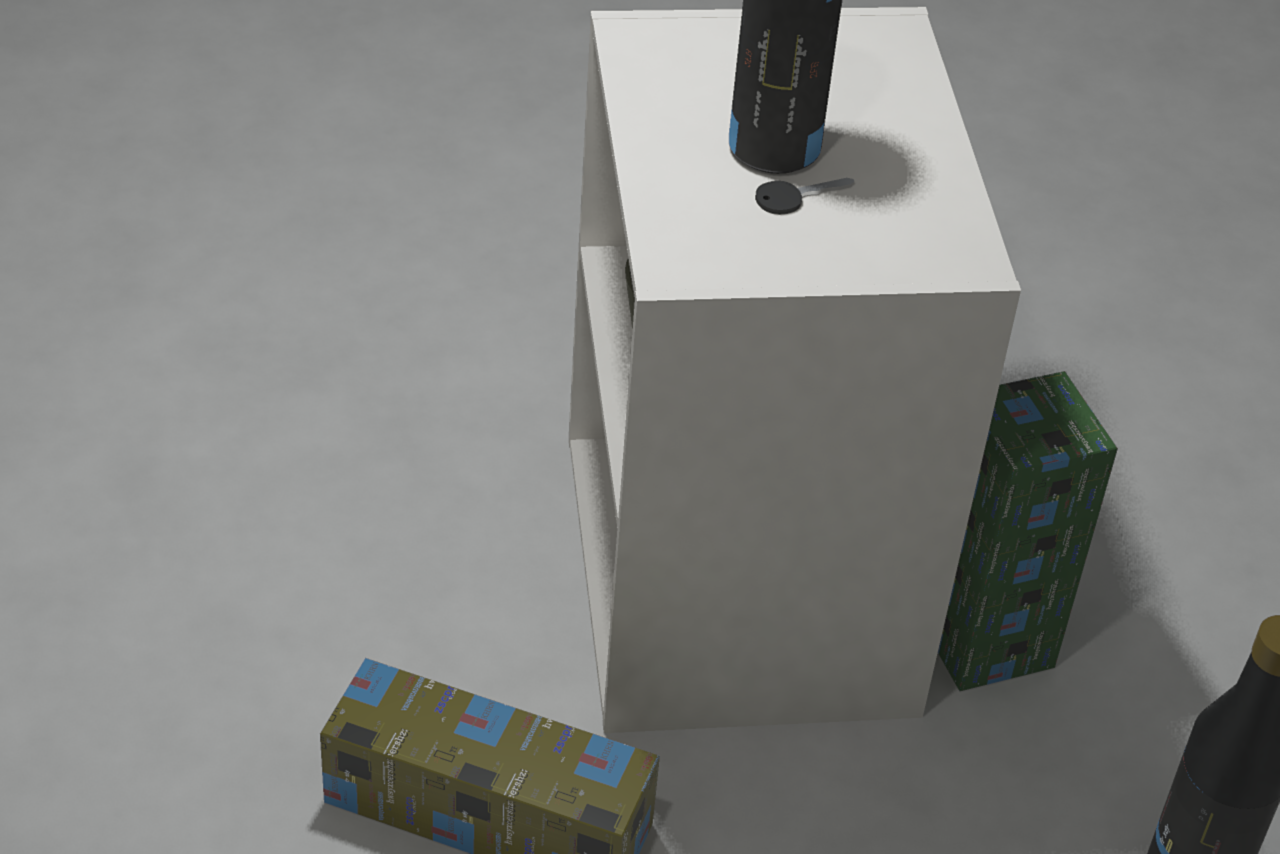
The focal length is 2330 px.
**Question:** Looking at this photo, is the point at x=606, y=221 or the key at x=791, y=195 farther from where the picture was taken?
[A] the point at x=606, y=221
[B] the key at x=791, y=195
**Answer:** A

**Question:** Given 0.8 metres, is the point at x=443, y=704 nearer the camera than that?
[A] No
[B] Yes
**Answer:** A

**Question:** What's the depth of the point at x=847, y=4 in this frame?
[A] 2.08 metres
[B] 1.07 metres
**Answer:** A

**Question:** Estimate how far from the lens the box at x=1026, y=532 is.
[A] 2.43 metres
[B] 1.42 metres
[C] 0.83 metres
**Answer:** B

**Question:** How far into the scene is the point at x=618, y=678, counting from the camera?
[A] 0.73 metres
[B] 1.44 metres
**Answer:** B

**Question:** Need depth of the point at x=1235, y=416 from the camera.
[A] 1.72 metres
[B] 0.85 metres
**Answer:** A

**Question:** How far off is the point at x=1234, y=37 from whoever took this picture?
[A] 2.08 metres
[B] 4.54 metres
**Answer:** A

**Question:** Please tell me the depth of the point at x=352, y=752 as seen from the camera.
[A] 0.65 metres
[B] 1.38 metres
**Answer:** B

